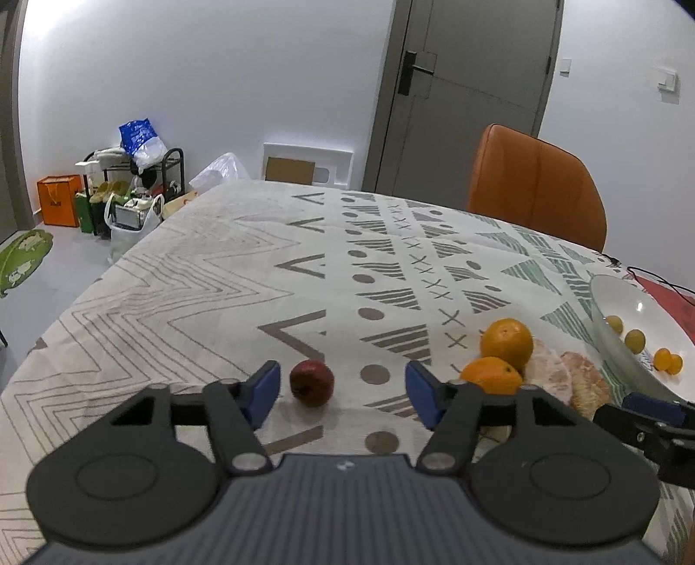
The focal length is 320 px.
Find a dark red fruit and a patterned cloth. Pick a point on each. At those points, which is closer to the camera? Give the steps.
Dark red fruit: pixel (312, 381), depth ≈ 16.2 cm
Patterned cloth: pixel (365, 283), depth ≈ 26.2 cm
Depths: 16.2 < 26.2
Answer: dark red fruit
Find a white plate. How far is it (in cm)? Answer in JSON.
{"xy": [616, 297], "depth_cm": 28.7}
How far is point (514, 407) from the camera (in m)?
0.083
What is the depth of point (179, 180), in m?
1.562
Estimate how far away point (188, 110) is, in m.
1.368
